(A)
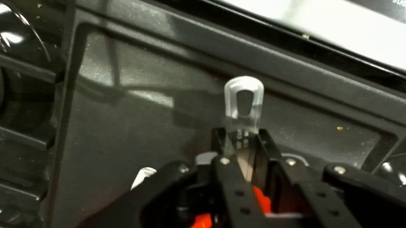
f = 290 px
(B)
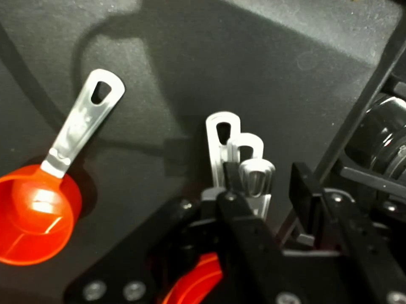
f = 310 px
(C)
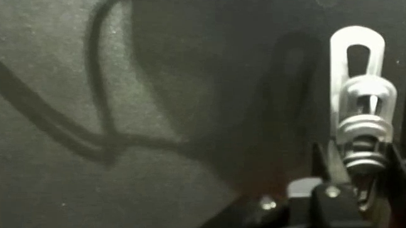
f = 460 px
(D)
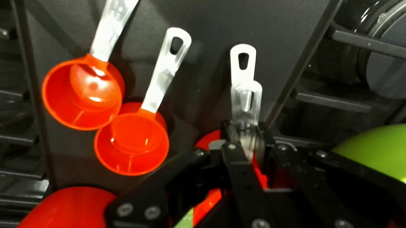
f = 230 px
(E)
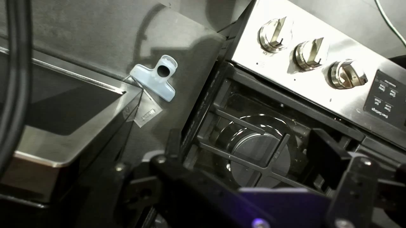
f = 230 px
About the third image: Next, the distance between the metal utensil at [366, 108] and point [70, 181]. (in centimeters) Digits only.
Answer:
14.1
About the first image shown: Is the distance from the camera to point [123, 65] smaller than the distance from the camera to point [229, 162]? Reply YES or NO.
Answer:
NO
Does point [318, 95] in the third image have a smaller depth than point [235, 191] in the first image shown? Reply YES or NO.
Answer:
NO
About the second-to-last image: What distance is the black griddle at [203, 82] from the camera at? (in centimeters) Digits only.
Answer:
21.2
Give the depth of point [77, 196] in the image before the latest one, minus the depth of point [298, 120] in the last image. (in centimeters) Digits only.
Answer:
-17.1
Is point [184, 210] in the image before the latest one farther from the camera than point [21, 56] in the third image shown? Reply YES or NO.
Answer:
NO
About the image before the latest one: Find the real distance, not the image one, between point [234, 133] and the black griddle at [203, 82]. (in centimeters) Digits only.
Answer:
7.8
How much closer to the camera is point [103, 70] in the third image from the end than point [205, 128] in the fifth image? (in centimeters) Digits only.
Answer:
16.8
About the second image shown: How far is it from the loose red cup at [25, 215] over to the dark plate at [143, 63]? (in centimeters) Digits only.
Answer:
12.9
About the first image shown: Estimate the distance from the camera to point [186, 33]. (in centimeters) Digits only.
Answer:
17.8
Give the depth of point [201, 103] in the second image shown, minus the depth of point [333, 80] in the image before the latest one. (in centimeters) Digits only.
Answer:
-10.0
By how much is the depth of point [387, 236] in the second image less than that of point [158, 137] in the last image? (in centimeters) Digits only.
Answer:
35.5
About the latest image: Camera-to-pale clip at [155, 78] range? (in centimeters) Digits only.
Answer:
41.7
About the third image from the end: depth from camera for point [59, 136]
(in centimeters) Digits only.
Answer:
22.2
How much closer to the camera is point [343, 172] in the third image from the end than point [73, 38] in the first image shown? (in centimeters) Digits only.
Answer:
4.9
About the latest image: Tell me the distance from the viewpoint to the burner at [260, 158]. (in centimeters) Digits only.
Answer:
40.8
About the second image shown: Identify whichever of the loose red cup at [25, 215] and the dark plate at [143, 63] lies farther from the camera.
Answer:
loose red cup
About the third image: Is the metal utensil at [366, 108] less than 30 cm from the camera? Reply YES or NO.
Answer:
YES
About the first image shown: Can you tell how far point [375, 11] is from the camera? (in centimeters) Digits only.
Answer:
19.4
